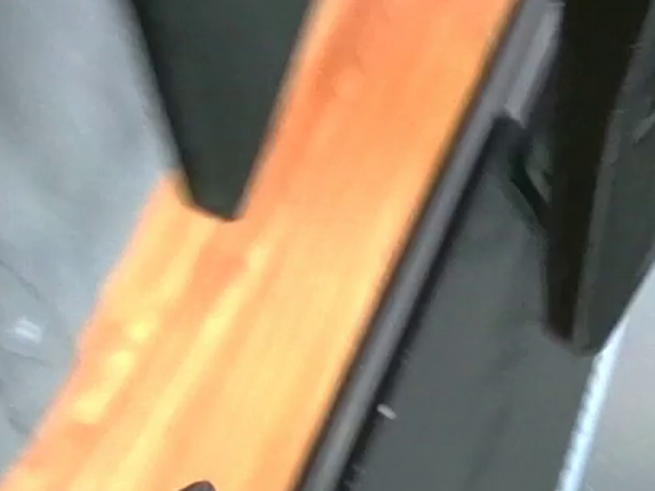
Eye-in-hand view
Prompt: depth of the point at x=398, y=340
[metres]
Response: approx. 0.393 m

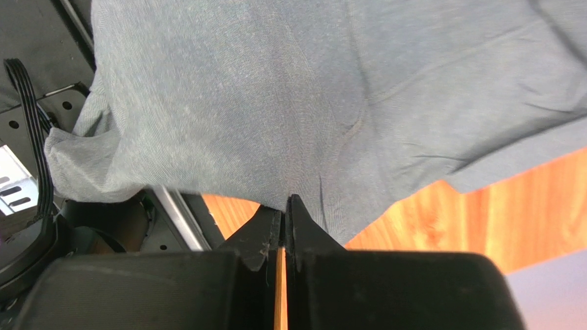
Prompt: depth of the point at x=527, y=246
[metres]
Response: approx. 0.376 m

